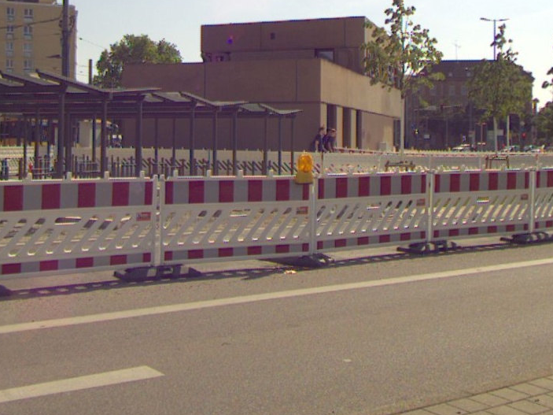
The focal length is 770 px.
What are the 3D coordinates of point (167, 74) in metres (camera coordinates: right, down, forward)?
(-4.77, -5.55, 33.20)

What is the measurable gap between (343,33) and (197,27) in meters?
8.19

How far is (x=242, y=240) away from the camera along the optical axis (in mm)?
9349

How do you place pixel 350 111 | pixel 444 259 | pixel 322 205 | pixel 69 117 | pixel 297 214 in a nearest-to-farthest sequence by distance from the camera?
pixel 444 259 → pixel 297 214 → pixel 322 205 → pixel 69 117 → pixel 350 111

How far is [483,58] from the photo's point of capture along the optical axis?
28.7 m

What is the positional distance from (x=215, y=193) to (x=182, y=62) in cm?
2483

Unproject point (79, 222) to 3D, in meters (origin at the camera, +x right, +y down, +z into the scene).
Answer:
(-3.61, 0.28, 13.94)

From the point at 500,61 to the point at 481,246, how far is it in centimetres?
1997

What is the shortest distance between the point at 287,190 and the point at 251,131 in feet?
75.2

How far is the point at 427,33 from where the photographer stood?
1962cm

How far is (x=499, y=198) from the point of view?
60.6ft

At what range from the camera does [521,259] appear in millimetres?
9617

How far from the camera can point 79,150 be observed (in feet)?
100

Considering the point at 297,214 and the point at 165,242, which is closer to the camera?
the point at 165,242

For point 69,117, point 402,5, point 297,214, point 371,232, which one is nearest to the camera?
point 371,232

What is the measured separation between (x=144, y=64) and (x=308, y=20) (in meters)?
10.8

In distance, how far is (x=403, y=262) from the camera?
364 inches

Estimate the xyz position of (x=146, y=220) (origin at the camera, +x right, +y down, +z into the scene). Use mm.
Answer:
(-2513, 230, 14827)

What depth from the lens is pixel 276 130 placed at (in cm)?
3201

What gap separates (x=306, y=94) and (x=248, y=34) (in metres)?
11.2

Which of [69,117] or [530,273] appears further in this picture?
[69,117]

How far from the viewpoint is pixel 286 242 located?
9.70 meters
